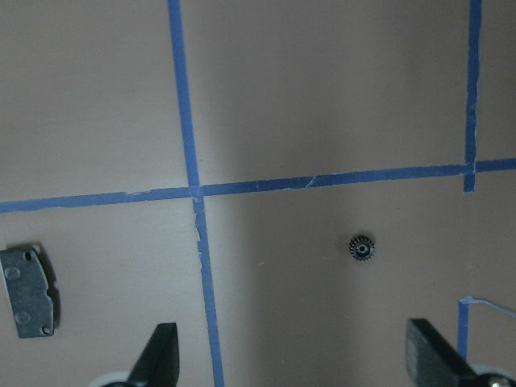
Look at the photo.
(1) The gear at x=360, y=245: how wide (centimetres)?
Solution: 2.2 centimetres
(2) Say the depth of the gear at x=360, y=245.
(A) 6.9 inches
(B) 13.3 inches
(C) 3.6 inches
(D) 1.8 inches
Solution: B
